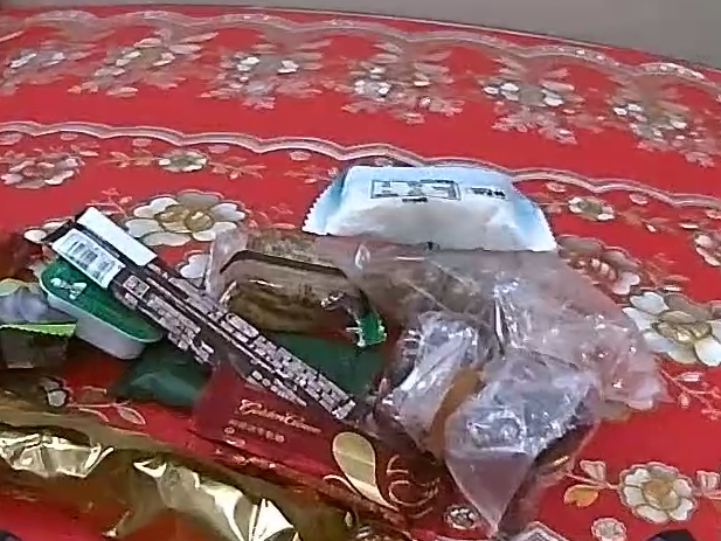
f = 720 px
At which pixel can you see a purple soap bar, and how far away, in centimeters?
I don't see a purple soap bar.
Point to a white packet, then give the depth in centimeters.
<424, 205>, 26 centimetres
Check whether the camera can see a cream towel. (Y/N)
N
